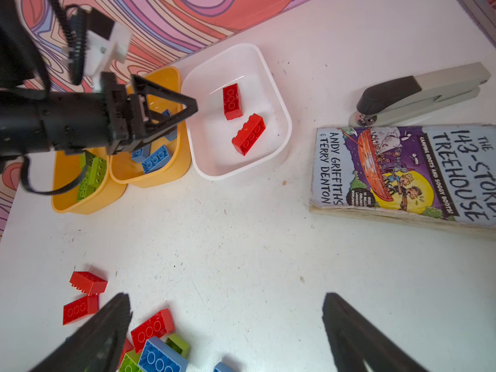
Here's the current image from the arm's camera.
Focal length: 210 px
Operator: The white tub located at (238, 171), the yellow tub located at (157, 180): which is nearer to the fingertips?
Robot: the white tub
